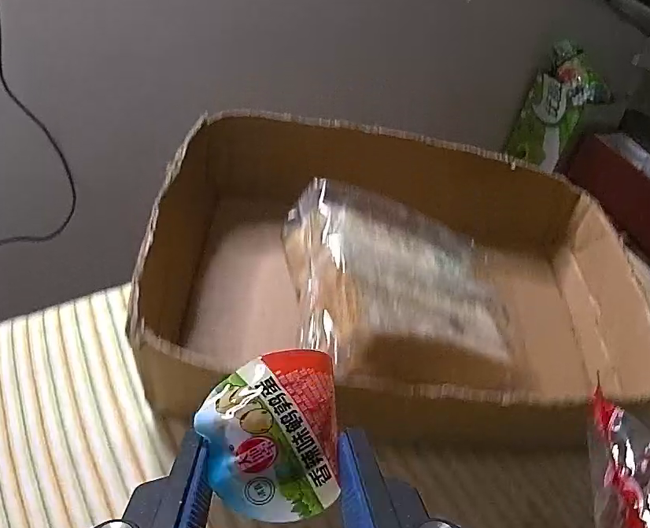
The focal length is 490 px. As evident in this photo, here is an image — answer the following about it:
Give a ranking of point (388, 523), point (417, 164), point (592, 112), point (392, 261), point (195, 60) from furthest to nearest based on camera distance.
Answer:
point (592, 112)
point (195, 60)
point (417, 164)
point (392, 261)
point (388, 523)

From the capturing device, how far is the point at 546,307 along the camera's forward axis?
294 mm

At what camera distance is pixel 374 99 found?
2.144 feet

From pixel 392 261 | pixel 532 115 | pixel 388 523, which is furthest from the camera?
pixel 532 115

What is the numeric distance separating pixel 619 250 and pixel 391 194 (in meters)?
0.152

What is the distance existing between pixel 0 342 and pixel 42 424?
2.27 inches

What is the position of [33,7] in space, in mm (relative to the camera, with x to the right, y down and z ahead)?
(-264, -253, 350)

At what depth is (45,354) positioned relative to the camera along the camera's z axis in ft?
0.696

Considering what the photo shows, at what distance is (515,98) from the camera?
0.787 metres

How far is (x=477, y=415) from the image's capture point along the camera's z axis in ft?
0.598

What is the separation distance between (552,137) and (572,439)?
70.6 cm

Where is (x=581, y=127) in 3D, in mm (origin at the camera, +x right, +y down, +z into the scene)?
(454, -247, 745)

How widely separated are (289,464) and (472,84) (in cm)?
74.7

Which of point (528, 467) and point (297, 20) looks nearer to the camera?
point (528, 467)

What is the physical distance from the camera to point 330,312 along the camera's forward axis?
17.0cm

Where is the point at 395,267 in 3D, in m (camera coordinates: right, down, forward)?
(0.029, 0.001, 0.200)

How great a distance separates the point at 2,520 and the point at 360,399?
6.35 inches

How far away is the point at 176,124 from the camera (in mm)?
531

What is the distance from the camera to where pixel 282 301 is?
0.256 metres

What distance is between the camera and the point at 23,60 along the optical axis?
0.378 meters

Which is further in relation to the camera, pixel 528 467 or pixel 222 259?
pixel 222 259

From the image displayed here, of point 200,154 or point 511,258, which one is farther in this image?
point 511,258

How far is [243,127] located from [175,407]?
0.168 meters
